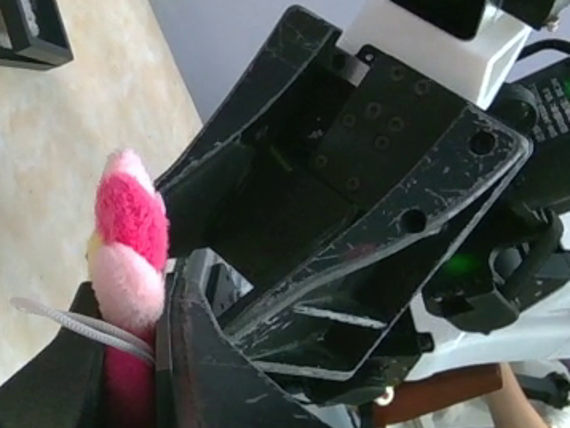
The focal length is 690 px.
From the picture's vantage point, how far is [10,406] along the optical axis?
0.079m

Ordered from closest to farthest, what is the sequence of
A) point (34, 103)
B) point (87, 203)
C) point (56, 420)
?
point (56, 420) < point (34, 103) < point (87, 203)

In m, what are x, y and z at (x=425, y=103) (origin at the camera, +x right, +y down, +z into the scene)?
(0.047, -0.039, 0.254)

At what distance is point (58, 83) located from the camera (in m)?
0.420

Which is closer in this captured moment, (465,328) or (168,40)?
(465,328)

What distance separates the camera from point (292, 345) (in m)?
0.237

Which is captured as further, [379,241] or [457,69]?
[457,69]

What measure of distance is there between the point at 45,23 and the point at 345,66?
220 millimetres

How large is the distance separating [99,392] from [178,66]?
2.213ft

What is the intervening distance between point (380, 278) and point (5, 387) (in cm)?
17.6

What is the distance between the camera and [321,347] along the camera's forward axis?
0.249m

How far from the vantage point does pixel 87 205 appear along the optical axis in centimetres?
41.8

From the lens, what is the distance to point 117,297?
0.112 m

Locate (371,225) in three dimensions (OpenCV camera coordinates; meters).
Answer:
(0.025, 0.004, 0.224)

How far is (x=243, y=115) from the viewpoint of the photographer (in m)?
0.249

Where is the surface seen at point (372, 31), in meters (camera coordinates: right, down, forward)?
(0.031, -0.069, 0.271)

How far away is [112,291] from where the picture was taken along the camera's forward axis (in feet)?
0.367

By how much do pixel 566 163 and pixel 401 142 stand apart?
9.2cm

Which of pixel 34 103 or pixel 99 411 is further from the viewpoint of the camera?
pixel 34 103

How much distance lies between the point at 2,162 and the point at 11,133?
2.2 centimetres

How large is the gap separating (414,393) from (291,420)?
984 mm

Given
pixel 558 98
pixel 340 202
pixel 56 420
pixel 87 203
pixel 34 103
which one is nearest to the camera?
pixel 56 420

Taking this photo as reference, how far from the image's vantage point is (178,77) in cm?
66.8
